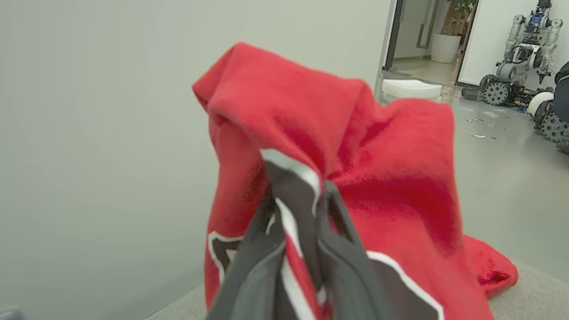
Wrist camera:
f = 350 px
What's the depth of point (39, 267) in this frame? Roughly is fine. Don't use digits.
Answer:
Fifty centimetres
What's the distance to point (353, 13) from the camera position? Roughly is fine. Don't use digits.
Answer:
Eighty-four centimetres
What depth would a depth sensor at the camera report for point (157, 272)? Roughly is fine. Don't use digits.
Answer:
Sixty-five centimetres
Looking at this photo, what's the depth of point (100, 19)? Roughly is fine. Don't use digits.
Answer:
Forty-six centimetres
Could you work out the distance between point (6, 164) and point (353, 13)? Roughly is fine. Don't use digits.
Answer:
Seventy-five centimetres
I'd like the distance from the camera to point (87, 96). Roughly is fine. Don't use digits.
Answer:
Forty-eight centimetres
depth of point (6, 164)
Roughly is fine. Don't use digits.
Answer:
Forty-three centimetres
